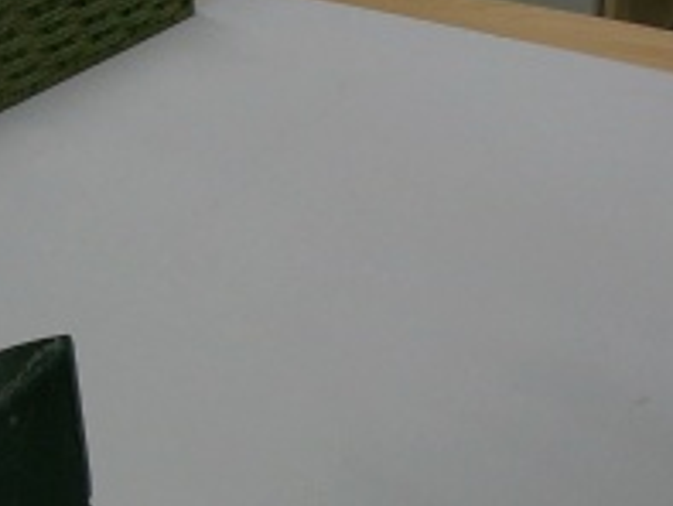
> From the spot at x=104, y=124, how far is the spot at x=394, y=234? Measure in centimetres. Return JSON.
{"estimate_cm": 20.5}
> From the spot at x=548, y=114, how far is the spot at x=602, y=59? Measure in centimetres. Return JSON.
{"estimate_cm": 7.2}
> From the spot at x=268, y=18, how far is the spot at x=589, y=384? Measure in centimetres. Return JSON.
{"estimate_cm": 37.7}
